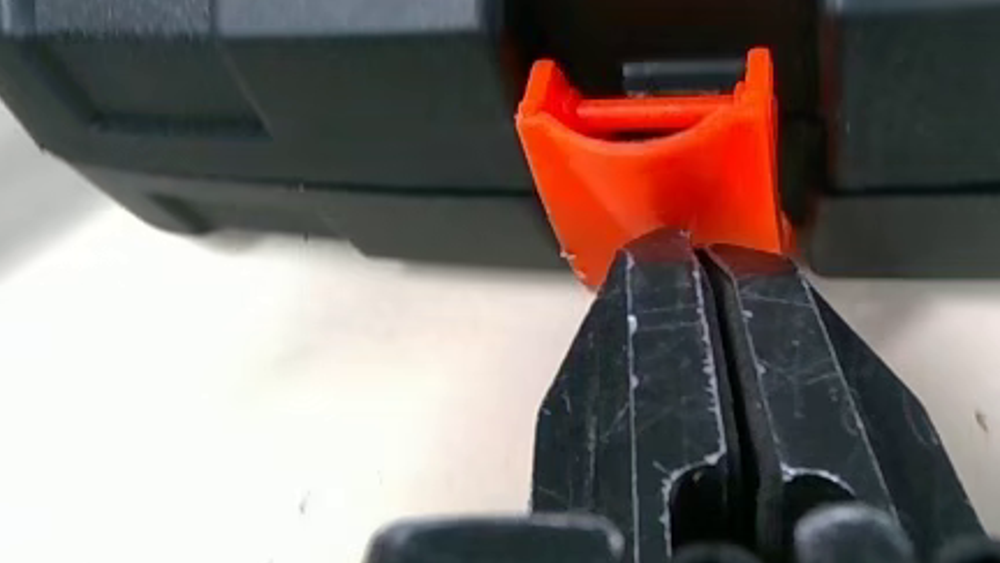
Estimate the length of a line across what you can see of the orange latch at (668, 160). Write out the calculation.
Actual size ≈ 3.0 cm
Opposite edges: (532, 178), (776, 147)
Size in the image = √((776 − 532)² + (178 − 147)²) = 246 px
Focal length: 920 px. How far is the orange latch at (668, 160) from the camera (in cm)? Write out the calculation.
Distance = focal length × actual size ÷ size in the image = 920 × 3.0 ÷ 246 = 11.2 cm
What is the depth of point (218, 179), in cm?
14.2
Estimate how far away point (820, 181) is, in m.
0.118
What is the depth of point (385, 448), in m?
0.138
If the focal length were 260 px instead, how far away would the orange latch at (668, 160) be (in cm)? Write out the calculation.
Distance = focal length × actual size ÷ size in the image = 260 × 3.0 ÷ 246 = 3.2 cm
